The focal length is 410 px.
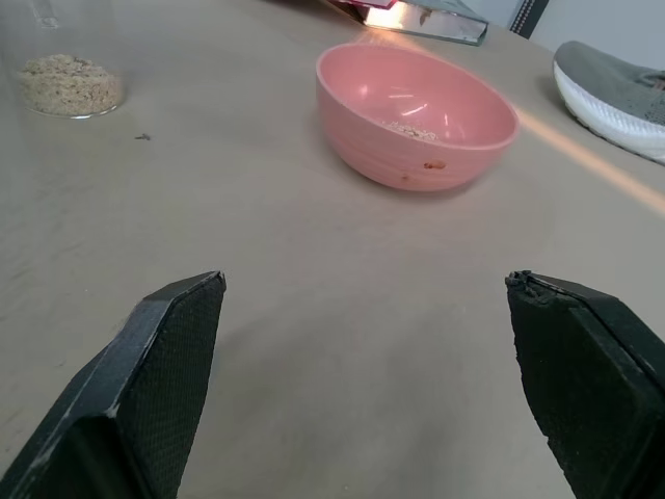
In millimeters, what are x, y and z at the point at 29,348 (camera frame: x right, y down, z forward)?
(-105, 35, 142)

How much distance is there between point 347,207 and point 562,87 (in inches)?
13.13

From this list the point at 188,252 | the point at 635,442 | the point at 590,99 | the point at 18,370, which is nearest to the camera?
the point at 635,442

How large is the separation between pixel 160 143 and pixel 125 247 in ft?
0.287

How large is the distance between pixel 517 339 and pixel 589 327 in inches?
1.02

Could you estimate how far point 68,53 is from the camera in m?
0.285

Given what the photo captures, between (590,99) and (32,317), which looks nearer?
(32,317)

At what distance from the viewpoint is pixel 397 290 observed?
0.648 feet

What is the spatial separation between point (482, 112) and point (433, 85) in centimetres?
4.4

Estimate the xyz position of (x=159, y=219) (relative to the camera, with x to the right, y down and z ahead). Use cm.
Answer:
(-8.2, -1.5, 20.0)

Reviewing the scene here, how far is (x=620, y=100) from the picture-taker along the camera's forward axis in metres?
0.394

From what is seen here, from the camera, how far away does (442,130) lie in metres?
0.294

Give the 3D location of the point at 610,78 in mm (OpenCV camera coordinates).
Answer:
(286, -174, 408)

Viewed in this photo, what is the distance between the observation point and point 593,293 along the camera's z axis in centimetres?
7.6

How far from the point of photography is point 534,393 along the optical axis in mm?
84

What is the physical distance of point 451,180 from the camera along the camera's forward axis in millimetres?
243

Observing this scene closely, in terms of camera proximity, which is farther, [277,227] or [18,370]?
[277,227]

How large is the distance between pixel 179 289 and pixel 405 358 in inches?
4.43

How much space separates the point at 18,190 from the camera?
0.638ft

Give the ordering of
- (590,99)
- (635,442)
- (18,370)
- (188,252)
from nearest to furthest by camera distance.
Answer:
(635,442), (18,370), (188,252), (590,99)

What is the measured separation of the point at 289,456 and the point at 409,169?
0.532 feet

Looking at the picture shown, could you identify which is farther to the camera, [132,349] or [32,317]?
[32,317]

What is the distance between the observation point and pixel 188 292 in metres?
0.080
